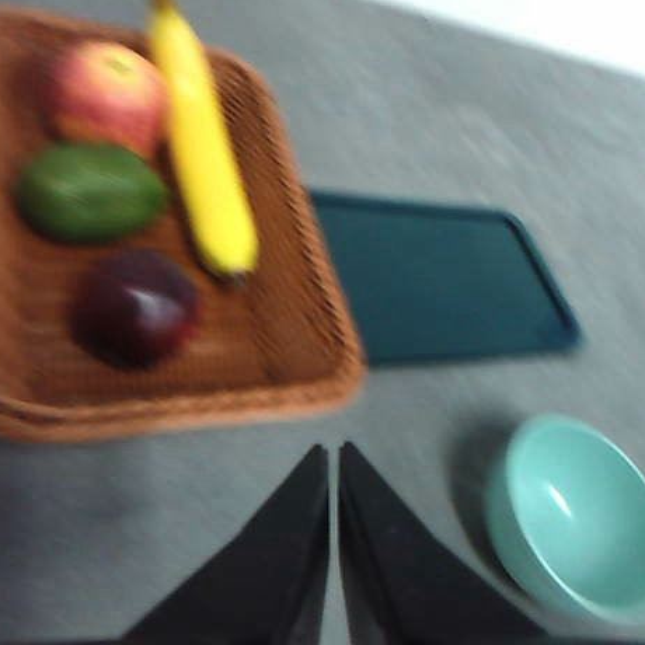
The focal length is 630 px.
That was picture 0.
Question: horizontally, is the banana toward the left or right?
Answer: left

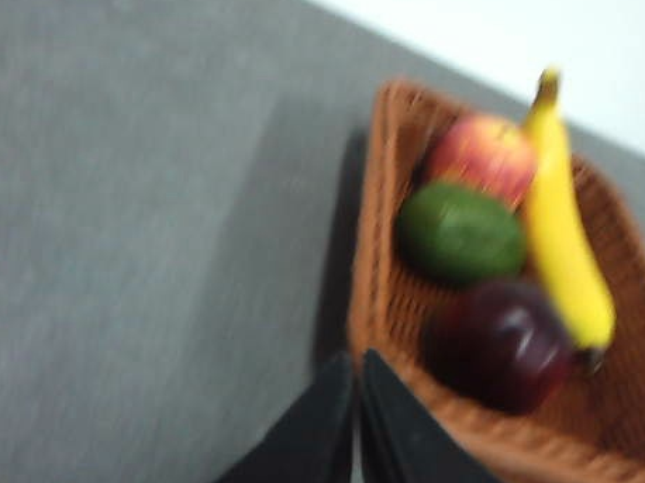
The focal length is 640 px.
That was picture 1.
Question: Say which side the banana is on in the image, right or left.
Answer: right

